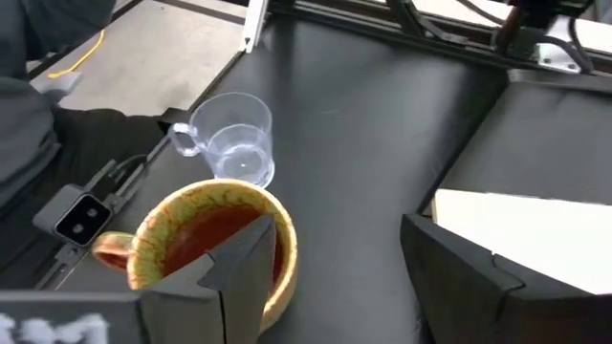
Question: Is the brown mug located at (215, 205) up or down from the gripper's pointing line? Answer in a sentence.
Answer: For pointing at the brown mug located at (215, 205), the required vertical shift in the gripper frame is down.

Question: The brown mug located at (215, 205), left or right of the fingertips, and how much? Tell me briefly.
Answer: For the brown mug located at (215, 205): 79 mm left.

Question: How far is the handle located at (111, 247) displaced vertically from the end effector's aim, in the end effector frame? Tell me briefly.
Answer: 61 mm down in the wrist view.

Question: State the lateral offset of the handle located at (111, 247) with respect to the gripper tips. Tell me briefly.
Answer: Something like 140 mm left.

